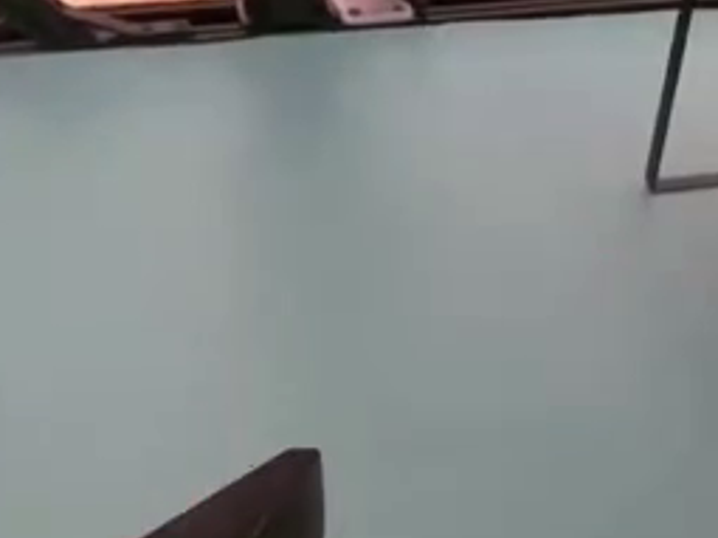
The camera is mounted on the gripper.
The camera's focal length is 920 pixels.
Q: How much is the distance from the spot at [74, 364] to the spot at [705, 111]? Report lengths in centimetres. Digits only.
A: 39.1
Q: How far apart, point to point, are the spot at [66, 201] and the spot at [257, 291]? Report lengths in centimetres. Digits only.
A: 12.5
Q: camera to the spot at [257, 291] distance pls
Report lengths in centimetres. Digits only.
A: 41.5
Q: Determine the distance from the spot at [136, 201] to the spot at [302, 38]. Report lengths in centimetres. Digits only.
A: 21.1
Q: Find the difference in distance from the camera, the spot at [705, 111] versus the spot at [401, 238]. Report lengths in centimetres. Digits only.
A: 9.9
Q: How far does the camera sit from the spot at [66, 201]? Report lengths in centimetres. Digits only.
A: 47.6
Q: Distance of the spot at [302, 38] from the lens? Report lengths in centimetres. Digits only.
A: 63.1
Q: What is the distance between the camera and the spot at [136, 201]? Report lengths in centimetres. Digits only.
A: 47.5
